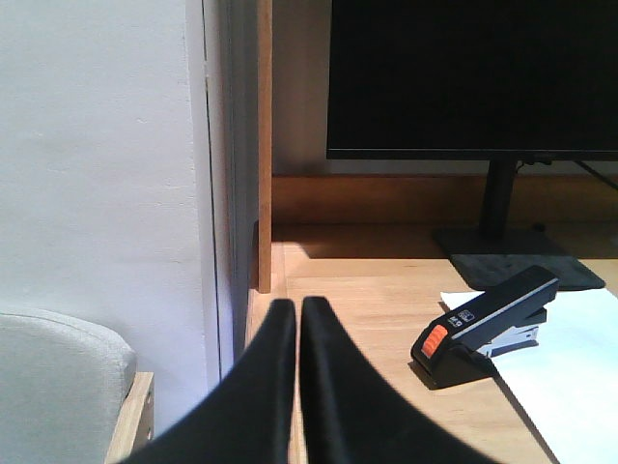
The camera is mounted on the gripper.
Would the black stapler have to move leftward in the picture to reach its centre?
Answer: yes
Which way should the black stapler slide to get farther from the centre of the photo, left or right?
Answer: right
